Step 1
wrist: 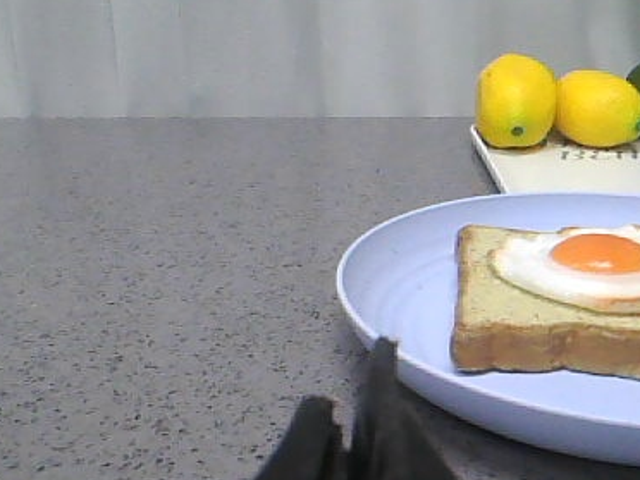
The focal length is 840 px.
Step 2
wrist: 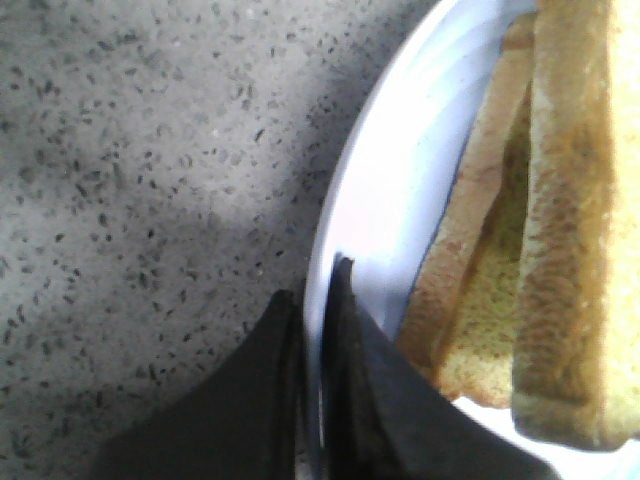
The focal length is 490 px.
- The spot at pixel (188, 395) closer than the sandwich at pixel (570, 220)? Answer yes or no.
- Yes
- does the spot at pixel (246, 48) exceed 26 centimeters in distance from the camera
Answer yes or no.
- No
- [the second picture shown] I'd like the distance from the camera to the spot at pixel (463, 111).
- 15.1 centimeters
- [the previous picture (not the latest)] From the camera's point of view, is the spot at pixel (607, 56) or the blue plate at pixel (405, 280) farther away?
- The spot at pixel (607, 56)
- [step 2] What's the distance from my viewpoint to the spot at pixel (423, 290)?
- 13.9 centimeters
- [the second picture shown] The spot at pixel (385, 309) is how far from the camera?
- 14.5 centimeters
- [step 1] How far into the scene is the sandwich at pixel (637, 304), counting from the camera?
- 30.9 centimeters
